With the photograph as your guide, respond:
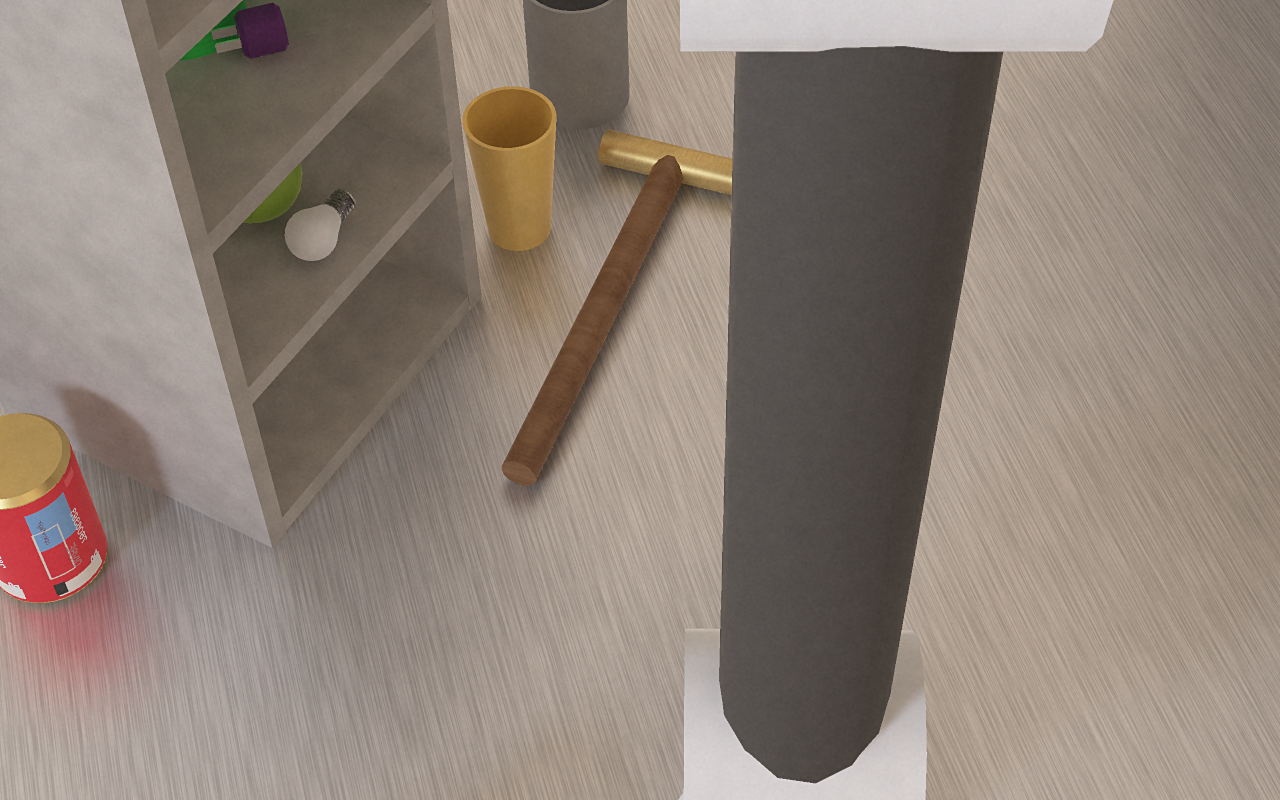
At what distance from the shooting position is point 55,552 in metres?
1.258

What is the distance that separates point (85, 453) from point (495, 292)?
1.009 feet

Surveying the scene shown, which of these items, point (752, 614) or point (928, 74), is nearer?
point (928, 74)

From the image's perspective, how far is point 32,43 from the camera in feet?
3.399

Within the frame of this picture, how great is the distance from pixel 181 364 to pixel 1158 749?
62.8cm

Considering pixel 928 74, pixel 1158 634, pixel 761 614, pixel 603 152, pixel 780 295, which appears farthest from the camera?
pixel 603 152

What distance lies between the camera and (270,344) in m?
1.236

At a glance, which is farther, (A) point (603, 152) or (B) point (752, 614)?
(A) point (603, 152)

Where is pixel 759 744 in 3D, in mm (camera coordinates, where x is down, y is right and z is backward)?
(165, 57, -970)

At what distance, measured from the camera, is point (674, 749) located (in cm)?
122.1

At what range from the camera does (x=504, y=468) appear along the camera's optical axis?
1340 millimetres

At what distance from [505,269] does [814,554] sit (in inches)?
27.50

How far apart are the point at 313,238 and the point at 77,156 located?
194mm

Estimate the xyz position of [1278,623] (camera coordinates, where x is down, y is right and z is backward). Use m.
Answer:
(0.140, 0.401, -1.270)

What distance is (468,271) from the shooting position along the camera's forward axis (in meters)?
1.421

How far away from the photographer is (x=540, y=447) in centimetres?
134.1

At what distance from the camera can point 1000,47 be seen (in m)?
0.583
